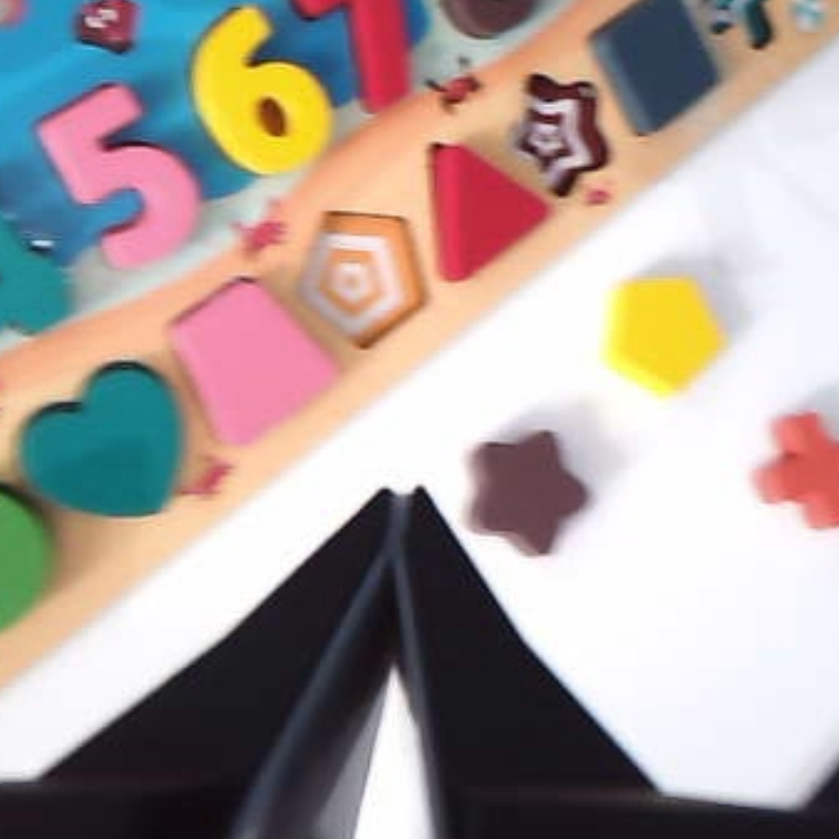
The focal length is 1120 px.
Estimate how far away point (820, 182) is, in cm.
30.6
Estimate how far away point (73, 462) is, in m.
0.21
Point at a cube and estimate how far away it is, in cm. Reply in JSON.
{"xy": [656, 55], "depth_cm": 27.7}
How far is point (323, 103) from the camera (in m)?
0.23
